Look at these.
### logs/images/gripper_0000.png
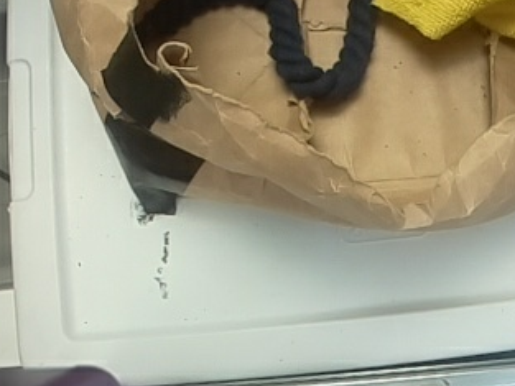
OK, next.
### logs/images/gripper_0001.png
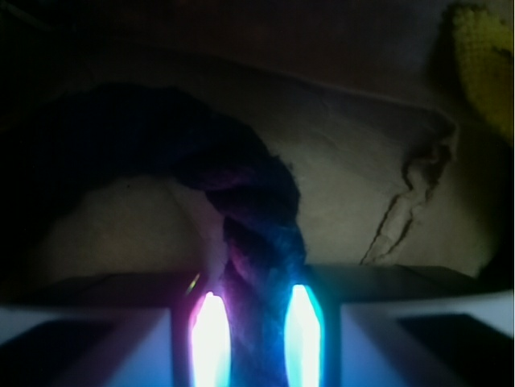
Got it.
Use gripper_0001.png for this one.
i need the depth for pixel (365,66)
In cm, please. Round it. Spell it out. Seven centimetres.
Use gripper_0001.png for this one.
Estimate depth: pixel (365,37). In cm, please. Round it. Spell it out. Six centimetres.
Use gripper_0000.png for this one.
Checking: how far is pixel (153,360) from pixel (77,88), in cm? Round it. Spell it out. Seventeen centimetres.
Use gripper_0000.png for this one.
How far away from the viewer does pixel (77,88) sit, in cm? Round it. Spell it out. Thirty-three centimetres.
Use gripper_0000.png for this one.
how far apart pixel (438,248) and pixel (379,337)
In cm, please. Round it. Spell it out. Six centimetres.
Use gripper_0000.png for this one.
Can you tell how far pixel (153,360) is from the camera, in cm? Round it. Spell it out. Thirty centimetres.
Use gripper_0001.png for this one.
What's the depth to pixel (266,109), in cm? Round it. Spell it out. Seven centimetres.
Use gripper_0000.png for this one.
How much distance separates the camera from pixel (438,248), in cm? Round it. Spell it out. Twenty-nine centimetres.
